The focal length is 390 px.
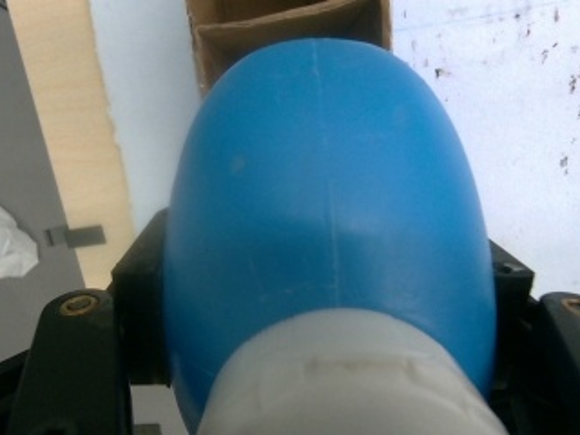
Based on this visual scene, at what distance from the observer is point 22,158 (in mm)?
1032

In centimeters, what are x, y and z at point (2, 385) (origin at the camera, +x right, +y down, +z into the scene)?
(-5.1, 3.0, 6.6)

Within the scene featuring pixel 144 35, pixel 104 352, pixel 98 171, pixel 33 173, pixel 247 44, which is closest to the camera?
pixel 104 352

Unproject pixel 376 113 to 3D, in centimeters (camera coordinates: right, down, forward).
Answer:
(1.6, -1.9, 7.3)

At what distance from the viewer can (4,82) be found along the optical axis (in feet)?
3.232

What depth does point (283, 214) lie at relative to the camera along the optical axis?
0.220 ft

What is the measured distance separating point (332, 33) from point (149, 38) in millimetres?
204

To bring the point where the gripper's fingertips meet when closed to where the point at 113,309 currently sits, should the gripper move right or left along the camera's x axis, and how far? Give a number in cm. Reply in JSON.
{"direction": "left", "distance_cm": 3.5}

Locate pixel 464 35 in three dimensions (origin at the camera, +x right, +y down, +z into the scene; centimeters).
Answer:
(15.0, -15.7, 34.8)

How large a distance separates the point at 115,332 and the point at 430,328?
53mm

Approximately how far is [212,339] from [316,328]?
0.062ft

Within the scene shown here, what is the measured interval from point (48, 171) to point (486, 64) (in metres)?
1.084

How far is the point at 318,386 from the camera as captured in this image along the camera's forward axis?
2.04 inches

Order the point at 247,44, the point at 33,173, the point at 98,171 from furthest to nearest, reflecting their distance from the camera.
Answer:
the point at 33,173 → the point at 98,171 → the point at 247,44

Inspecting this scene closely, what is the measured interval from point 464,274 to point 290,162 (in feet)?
0.121

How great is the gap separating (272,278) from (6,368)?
5.1cm

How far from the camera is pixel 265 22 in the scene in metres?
0.199

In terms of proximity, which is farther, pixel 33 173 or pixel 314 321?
pixel 33 173

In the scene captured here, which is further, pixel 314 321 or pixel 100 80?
pixel 100 80

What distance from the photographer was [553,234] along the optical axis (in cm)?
39.4

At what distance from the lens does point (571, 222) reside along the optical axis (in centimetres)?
39.0

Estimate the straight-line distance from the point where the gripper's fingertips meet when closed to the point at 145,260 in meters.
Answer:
0.047

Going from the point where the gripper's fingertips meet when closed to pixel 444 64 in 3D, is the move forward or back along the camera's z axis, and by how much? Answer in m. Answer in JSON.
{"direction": "forward", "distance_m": 0.240}

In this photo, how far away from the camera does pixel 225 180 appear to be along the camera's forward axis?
7.1 centimetres

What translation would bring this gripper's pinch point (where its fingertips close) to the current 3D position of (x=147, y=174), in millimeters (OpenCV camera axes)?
(-144, -50, 270)

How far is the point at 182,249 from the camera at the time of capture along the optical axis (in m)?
0.073

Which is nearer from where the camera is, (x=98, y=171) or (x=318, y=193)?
(x=318, y=193)
